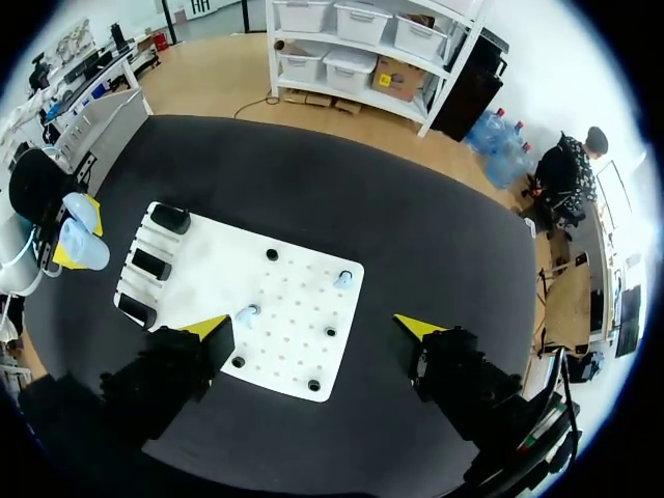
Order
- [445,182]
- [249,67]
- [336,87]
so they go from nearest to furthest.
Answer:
[445,182], [336,87], [249,67]

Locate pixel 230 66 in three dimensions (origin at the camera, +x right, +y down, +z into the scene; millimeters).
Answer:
(-903, -1800, 1577)

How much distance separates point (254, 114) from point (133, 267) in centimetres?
147.0

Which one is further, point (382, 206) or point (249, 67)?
point (249, 67)

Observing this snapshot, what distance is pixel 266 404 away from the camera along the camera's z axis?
0.18 metres

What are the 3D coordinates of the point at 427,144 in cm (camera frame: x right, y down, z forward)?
(79.3, -70.9, 134.4)

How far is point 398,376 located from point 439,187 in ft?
0.89

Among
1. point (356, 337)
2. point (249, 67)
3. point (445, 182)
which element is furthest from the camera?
point (249, 67)

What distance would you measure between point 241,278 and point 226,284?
0.02 meters

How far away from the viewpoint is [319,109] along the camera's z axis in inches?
54.00

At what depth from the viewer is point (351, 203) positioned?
270 millimetres

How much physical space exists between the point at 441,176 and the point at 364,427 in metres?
0.37

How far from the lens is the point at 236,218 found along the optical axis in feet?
0.83

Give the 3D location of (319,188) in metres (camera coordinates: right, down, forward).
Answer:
(0.000, -0.068, 0.274)

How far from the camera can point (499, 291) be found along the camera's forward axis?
24.7 cm

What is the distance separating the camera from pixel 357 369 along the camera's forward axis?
0.674 feet

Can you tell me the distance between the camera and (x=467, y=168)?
1.32 m

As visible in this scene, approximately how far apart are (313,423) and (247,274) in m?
0.18

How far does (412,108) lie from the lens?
1.26 metres

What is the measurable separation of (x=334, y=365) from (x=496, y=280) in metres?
0.27

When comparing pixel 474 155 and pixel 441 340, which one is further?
pixel 474 155

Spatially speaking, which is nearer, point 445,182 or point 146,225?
point 146,225

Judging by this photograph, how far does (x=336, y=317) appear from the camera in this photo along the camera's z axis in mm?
217
